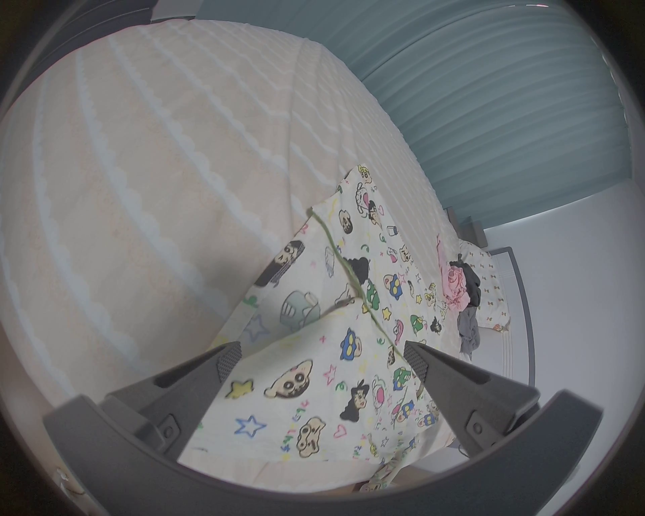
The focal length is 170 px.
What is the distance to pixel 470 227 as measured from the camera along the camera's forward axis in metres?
1.346

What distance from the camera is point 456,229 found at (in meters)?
1.323

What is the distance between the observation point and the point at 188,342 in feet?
0.347

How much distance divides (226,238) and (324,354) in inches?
5.84

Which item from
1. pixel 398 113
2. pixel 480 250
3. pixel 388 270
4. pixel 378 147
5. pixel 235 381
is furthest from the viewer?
pixel 480 250

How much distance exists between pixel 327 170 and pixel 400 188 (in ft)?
1.158

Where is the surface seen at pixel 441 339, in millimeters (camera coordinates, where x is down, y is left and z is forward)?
(271, -400, 477)

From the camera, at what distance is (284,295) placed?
0.164m

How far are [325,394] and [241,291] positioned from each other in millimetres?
143

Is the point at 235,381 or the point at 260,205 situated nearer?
the point at 235,381

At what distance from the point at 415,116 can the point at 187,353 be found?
1.518 m

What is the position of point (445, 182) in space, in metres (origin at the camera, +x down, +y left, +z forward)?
(-0.627, -1.029, 1.186)

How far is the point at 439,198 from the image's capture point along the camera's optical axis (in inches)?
52.12

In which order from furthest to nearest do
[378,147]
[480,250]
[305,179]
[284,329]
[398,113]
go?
[480,250]
[398,113]
[378,147]
[305,179]
[284,329]

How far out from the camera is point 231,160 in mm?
163

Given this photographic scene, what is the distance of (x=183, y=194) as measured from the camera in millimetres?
126

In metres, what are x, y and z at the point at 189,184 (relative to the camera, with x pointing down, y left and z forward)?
(-0.069, 0.123, 0.131)

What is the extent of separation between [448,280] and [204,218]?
778 millimetres

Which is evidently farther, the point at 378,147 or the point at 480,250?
the point at 480,250

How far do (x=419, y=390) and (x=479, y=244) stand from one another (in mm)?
1589

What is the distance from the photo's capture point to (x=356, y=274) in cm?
23.4

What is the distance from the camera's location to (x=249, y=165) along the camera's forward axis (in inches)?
6.87

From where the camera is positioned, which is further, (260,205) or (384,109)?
(384,109)
